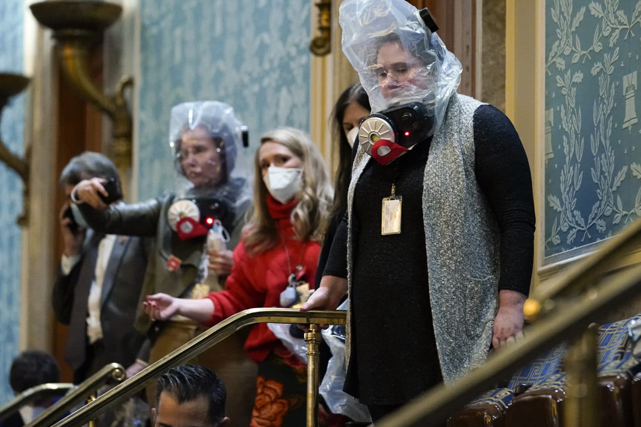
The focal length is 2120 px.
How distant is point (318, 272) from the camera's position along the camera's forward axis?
6.52 m

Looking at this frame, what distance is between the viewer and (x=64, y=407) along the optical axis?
304 inches

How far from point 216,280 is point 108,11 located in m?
6.54

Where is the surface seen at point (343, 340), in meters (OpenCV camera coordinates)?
(0.07, 0.37, 6.19)

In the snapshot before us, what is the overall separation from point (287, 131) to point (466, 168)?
2412 mm

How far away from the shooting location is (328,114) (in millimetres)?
9808

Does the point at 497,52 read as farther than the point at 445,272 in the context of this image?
Yes

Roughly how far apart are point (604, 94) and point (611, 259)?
3404 millimetres

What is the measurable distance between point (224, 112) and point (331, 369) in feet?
9.85

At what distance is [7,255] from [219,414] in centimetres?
1182

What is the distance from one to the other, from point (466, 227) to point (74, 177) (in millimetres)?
4661

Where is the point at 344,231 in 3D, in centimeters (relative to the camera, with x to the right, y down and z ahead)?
(7, 5, 592)

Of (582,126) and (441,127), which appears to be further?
(582,126)

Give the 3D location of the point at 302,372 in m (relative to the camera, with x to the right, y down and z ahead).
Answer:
(-0.06, 0.50, 6.72)

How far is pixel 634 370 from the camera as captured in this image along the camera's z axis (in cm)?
432

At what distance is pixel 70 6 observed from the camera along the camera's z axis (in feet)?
48.0

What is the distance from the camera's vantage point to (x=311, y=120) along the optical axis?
33.3ft

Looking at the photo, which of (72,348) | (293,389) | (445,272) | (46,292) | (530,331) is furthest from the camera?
(46,292)

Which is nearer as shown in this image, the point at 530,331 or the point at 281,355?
the point at 530,331

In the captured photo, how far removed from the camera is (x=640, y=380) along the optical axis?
413 cm

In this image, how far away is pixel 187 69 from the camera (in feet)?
43.2

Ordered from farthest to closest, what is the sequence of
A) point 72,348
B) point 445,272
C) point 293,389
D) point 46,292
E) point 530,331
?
1. point 46,292
2. point 72,348
3. point 293,389
4. point 445,272
5. point 530,331

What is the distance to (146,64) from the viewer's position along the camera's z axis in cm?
1420
